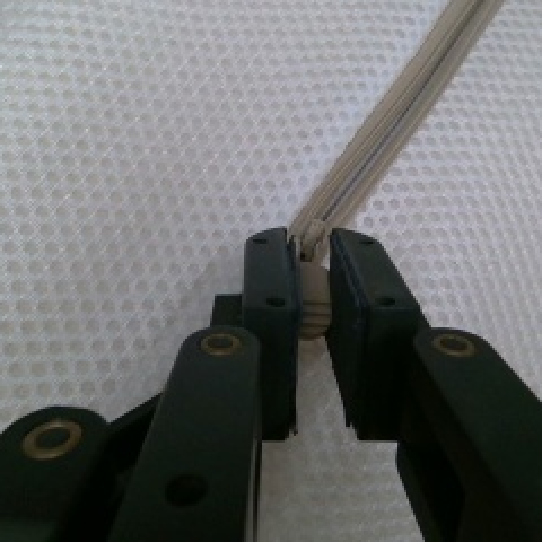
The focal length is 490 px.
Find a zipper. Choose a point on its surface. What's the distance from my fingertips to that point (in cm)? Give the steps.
Where the fingertips would meet: at (319, 280), depth ~ 11.2 cm
Zipper: at (394, 120), depth ~ 13.4 cm
Ahead = object depth - fingertip depth = 13.4 - 11.2 = 2.2 cm
Right of the fingertips ~ 2.2 cm
Down from the fingertips ~ -4.3 cm
Distance = sqrt(ahead**2 + right**2 + down**2) = sqrt(2.2**2 + 2.2**2 + (-4.3)**2) = 5.3 cm
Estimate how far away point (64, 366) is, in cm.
11.1
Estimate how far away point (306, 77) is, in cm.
13.4
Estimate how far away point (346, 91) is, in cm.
13.4
